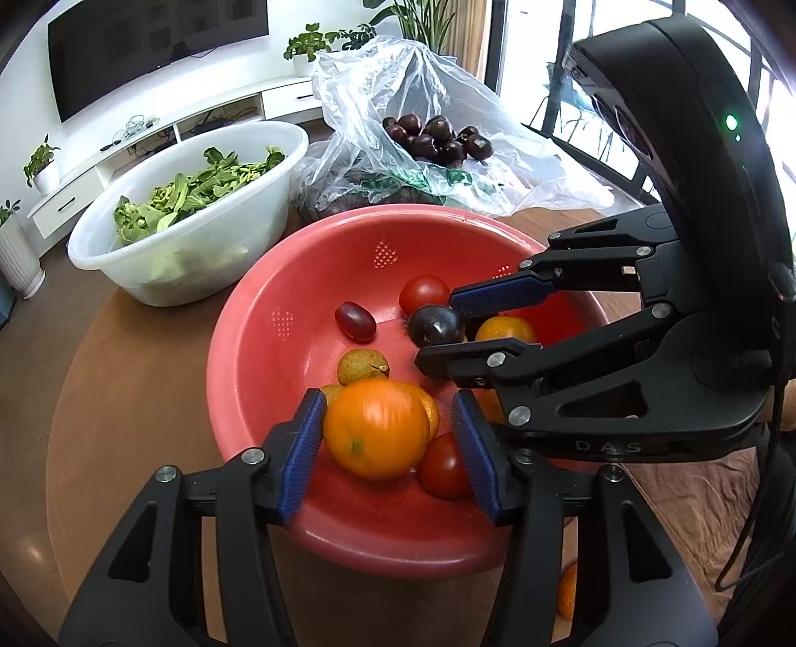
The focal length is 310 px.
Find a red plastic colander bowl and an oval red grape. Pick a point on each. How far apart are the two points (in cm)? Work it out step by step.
Red plastic colander bowl: pixel (277, 344), depth ≈ 15.2 cm
Oval red grape: pixel (357, 324), depth ≈ 18.2 cm
Gap in the image plane ≈ 4.1 cm
Depth gap = 18.2 - 15.2 = 3.0 cm
Straight-line distance = √(gap in the image plane² + depth gap²) = √(4.1² + 3.0²) = 5.1 cm
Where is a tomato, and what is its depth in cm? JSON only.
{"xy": [441, 470], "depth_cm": 11.8}
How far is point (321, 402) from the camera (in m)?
0.113
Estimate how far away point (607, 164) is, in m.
1.582
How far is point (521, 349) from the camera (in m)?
0.105
